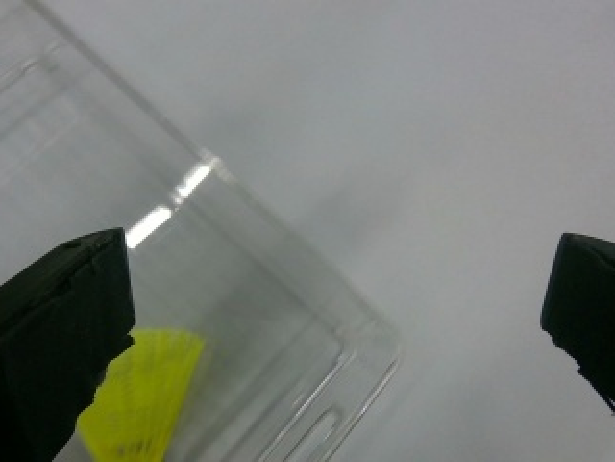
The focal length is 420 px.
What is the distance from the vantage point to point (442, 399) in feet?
0.74

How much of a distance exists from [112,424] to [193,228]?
10.5cm

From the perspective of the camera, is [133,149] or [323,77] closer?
[133,149]

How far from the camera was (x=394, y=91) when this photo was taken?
0.868 feet

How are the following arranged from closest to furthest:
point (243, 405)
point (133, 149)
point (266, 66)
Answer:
point (243, 405)
point (133, 149)
point (266, 66)

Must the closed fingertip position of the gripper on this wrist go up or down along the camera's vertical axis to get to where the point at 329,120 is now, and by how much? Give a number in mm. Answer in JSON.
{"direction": "up", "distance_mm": 75}

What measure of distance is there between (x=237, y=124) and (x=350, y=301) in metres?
0.12

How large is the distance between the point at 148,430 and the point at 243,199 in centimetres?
12.7

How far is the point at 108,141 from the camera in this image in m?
0.23

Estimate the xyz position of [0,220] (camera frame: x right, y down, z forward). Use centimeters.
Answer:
(-16.3, -0.6, 21.6)

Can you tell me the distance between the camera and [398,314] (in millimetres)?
233

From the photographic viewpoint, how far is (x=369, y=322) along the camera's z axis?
230mm

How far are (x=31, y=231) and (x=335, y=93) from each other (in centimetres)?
18.9

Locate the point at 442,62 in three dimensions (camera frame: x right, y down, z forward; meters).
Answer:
(0.088, -0.110, 0.274)

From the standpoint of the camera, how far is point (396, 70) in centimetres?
26.8

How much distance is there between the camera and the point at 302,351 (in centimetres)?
22.2

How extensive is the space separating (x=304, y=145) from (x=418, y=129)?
72mm

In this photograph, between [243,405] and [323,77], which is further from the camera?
[323,77]

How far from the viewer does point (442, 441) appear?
221mm

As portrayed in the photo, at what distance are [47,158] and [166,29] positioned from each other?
105 mm

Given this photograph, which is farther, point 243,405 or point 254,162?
point 254,162

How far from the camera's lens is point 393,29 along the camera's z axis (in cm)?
27.5

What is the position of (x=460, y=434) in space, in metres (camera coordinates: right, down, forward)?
(0.081, 0.108, 0.223)

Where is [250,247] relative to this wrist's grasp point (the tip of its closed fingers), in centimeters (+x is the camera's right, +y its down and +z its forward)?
(-3.8, 0.1, 11.7)

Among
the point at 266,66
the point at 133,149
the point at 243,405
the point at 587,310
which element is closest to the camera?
the point at 587,310

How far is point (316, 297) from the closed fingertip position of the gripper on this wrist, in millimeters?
119

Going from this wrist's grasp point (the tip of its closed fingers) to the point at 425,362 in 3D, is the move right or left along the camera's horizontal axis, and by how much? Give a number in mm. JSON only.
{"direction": "right", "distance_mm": 58}
